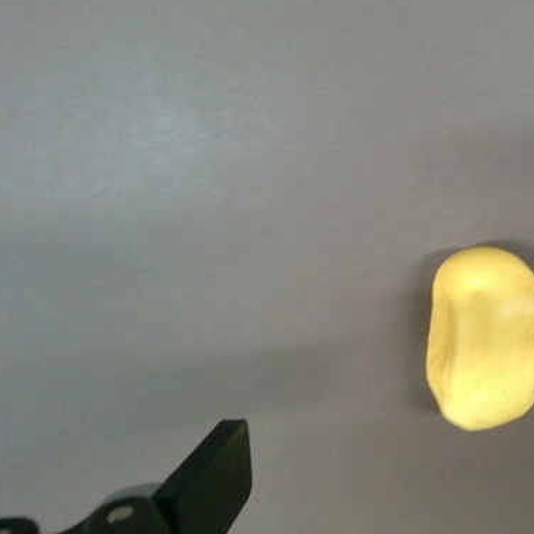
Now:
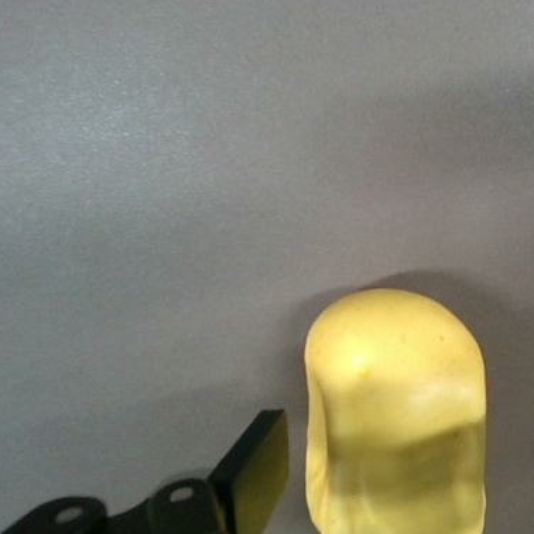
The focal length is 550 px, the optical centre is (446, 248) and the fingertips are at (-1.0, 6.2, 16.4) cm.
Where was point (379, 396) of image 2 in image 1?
[485, 304]
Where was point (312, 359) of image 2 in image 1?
[443, 285]
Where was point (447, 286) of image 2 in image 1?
[520, 249]
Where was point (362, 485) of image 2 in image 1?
[472, 356]
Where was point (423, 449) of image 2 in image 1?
[507, 338]
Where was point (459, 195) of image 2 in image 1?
[529, 194]
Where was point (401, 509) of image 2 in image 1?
[496, 374]
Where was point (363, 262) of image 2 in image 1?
[468, 232]
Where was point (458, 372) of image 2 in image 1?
[530, 294]
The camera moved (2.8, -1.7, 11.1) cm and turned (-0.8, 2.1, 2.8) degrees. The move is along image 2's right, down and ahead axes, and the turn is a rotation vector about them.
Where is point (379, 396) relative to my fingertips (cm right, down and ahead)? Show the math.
Same point in image 1: (485, 304)
Lens distortion: small
Corrected for the turn = (485, 304) rotated by (0.8, -2.1, -2.8) degrees = (467, 295)
Parallax in y = 295 - 396 = -101 px
Pixels from centre = 295 - 248 = 47 px
Depth = (focal length · move down - pixels from centre · move ahead) / parallax = (550 · (-1.7) - 47 · 11.1) / (-101) = (-935 - 521.7) / (-101) = -1456.7 / (-101) = 14.4 cm
Right of the camera = (x - centre x) · depth / focal length = (379 - 446) · 14.4 / 550 = -1.8 cm
Down from the camera = (y - centre y) · depth / focal length = (396 - 248) · 14.4 / 550 = 3.9 cm
Offset = (right, down, depth) - fingertips = (-1.8, 3.9, 14.4) - (-1.0, 6.2, 16.4) = (-0.8, -2.3, -2.0) cm
Would closing now pinch that exact spot? no
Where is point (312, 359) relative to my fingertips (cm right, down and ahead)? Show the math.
Same point in image 1: (443, 285)
Lens distortion: small
Corrected for the turn = (443, 285) rotated by (0.8, -2.1, -2.8) degrees = (424, 278)
Parallax in x = 424 - 312 = 112 px
Pixels from centre = 424 - 446 = -22 px
Depth = (focal length · move right - pixels from centre · move ahead) / parallax = (550 · 2.8 - (-22) · 11.1) / 112 = (1540 - (-244.2)) / 112 = 1784.2 / 112 = 15.9 cm
Right of the camera = (x - centre x) · depth / focal length = (312 - 446) · 15.9 / 550 = -3.9 cm
Down from the camera = (y - centre y) · depth / focal length = (359 - 248) · 15.9 / 550 = 3.2 cm
Offset = (right, down, depth) - fingertips = (-3.9, 3.2, 15.9) - (-1.0, 6.2, 16.4) = (-2.9, -3.0, -0.5) cm
Would closing now pinch that exact spot? no
